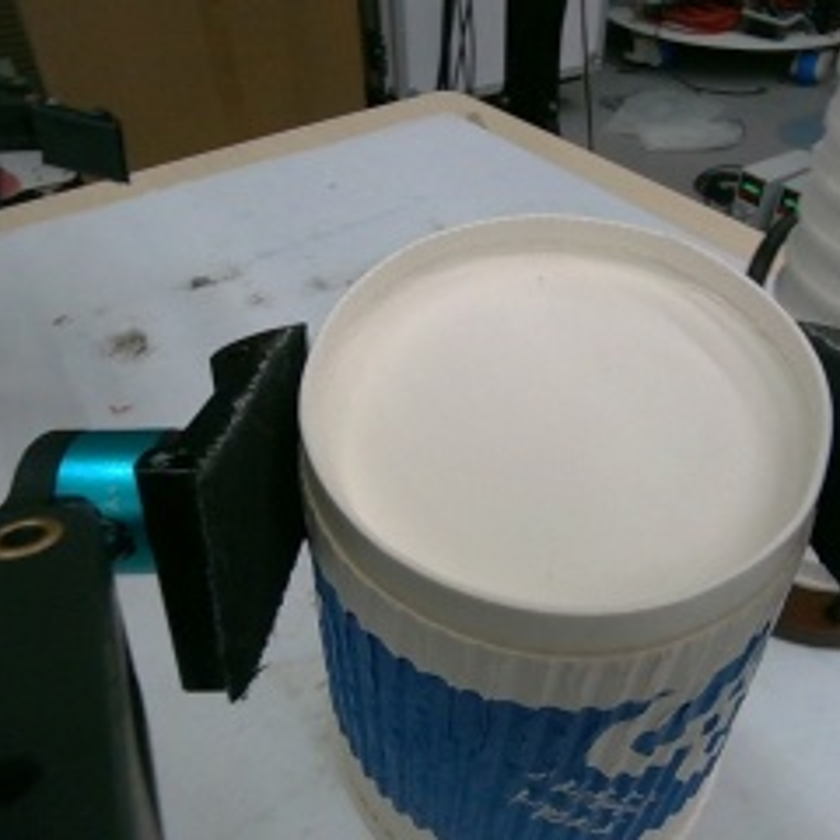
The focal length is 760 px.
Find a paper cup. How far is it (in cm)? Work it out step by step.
Location: (568, 526)
Edges: (309, 528), (810, 528)
Apparent size = 810 − 309 = 501 px
True size ≈ 5.2 cm
Depth = focal length × true size / apparent size = 760 × 5.2 / 501 = 7.9 cm
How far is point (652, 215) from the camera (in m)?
0.527
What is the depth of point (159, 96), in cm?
173.8
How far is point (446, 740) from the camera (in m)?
0.084
